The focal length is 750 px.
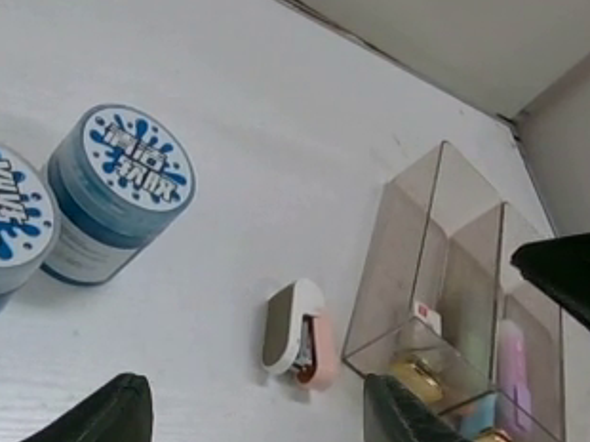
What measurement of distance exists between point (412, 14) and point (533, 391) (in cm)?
41.1

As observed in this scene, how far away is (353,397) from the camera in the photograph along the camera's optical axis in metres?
0.47

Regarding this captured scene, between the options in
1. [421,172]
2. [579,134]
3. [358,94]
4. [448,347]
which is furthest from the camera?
[579,134]

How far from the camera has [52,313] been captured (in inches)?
14.01

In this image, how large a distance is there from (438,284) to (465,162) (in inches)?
4.07

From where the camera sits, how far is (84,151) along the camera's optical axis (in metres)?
0.33

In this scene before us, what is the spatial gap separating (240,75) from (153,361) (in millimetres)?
278

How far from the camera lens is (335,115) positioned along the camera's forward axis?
65.8cm

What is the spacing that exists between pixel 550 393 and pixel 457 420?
0.583 feet

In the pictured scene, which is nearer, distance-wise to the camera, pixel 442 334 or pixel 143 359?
pixel 143 359

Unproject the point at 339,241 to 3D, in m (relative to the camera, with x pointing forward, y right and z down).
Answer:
(0.558, 0.033, 0.016)

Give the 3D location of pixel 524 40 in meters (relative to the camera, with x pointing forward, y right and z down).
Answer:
(0.880, 0.262, -0.203)

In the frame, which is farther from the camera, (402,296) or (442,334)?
(442,334)

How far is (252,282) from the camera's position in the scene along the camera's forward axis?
0.47 metres

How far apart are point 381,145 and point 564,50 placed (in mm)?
360

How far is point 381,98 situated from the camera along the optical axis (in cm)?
73.6

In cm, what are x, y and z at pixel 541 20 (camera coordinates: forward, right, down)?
(86.2, 27.5, -22.2)

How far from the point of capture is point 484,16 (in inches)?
32.80

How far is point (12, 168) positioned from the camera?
0.30 meters

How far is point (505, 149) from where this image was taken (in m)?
0.89

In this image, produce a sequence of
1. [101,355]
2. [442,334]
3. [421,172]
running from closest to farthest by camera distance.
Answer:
[101,355] → [442,334] → [421,172]

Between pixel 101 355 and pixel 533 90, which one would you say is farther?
pixel 533 90
